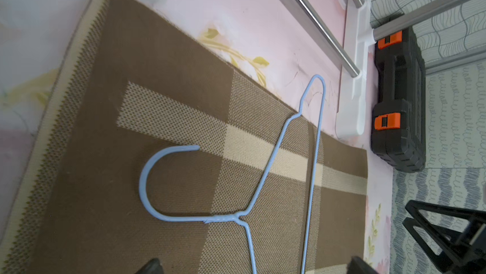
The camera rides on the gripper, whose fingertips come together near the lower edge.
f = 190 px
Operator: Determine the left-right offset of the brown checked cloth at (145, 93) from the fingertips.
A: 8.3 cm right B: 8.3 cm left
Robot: B
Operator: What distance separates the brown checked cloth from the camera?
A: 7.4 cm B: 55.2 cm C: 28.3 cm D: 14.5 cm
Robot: D
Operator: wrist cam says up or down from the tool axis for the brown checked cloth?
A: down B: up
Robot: B
